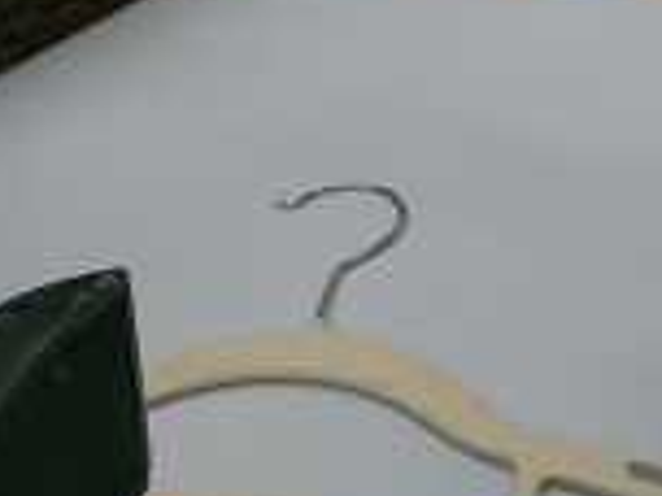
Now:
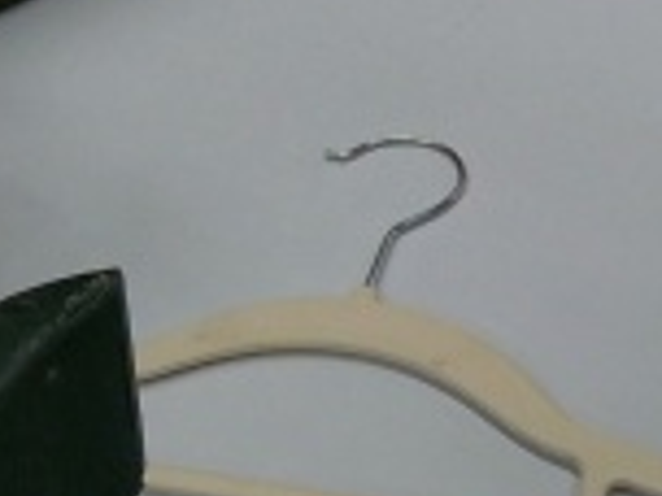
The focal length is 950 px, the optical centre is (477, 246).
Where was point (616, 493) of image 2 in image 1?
[547, 487]
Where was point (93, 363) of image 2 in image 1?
on the gripper
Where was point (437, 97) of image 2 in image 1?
[379, 146]
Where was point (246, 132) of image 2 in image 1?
[201, 188]
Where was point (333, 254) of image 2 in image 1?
[285, 293]
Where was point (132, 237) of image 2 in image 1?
hidden
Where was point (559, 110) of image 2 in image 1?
[491, 151]
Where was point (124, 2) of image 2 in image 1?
[83, 75]
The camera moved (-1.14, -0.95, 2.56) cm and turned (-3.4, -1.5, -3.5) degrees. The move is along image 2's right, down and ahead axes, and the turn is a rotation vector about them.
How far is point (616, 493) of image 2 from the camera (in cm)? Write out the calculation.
In image 1: (547, 487)
Lens distortion: small
Corrected for the turn = (547, 487) rotated by (3.4, 1.5, 3.5) degrees = (558, 433)
Parallax in y = 433 - 493 = -60 px
Pixels from centre = 433 - 246 = 187 px
Depth = (focal length · move down - pixels from centre · move ahead) / parallax = (950 · (-0.95) - 187 · 2.56) / (-60) = (-902.5 - 478.72) / (-60) = -1381.22 / (-60) = 23.0 cm
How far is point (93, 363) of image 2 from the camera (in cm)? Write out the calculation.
In image 1: it moves with the camera, so can't triangulate
Depth by eye ≈ 8.1 cm
